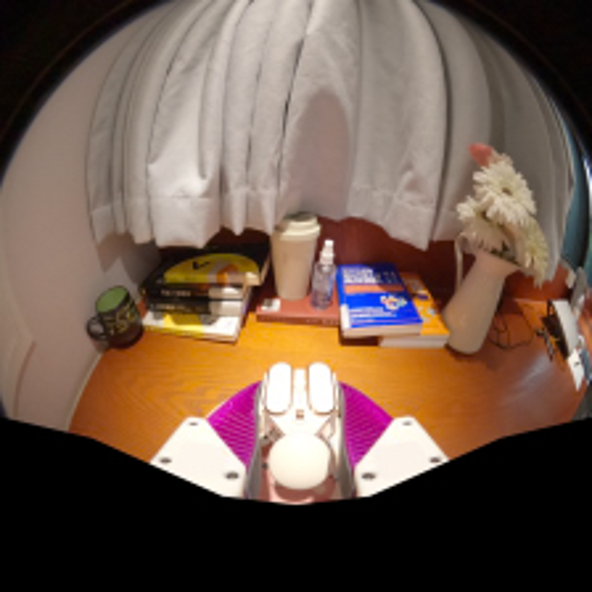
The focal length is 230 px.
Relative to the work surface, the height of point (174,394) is 0 centimetres.
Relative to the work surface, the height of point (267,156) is 31 centimetres.
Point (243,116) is 37 centimetres above the work surface.
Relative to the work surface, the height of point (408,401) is 0 centimetres.
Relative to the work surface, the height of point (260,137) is 33 centimetres.
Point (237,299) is 6 centimetres above the work surface.
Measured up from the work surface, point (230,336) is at 2 centimetres.
